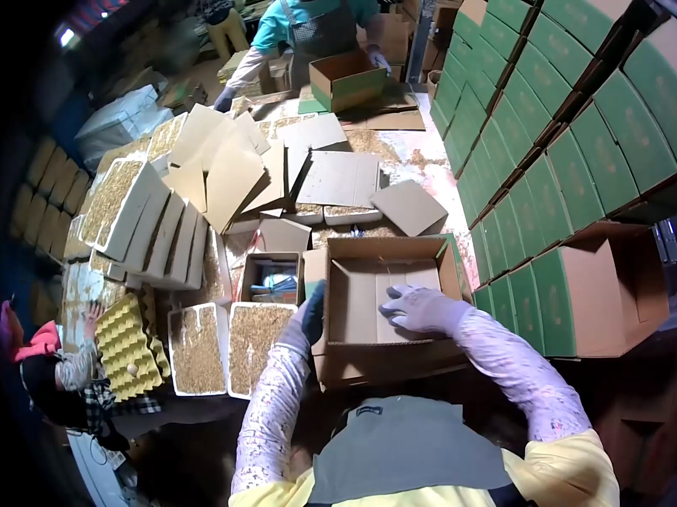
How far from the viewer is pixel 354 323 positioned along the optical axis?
0.52 metres

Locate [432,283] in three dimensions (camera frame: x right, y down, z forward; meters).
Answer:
(0.206, 0.066, 0.545)

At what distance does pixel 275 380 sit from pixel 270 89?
7.062 ft

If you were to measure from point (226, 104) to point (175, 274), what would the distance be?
71.9cm

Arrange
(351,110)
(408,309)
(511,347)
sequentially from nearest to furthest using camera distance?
1. (511,347)
2. (408,309)
3. (351,110)

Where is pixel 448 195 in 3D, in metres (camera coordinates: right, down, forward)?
(0.397, -0.216, 0.873)

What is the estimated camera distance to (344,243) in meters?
0.53

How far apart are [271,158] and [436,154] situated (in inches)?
25.28

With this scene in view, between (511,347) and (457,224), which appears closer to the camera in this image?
(511,347)

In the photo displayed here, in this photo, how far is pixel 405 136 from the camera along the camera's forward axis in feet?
3.24

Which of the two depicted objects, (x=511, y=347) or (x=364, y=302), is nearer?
(x=511, y=347)

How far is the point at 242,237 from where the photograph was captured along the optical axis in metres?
0.87

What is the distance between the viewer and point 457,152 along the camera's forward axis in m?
0.84

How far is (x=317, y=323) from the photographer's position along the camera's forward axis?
49.4cm

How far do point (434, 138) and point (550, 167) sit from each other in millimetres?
696

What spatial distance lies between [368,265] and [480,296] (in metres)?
0.33

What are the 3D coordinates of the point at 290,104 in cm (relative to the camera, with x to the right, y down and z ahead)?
(-25.5, -70.5, 108.7)

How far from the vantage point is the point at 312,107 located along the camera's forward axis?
1010mm

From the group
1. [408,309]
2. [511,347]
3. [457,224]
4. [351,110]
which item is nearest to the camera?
[511,347]

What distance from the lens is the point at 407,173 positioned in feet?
3.00

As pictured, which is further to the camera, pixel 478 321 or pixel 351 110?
pixel 351 110

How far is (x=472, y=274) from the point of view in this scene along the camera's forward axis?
765 millimetres

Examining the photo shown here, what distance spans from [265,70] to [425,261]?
2.02 m
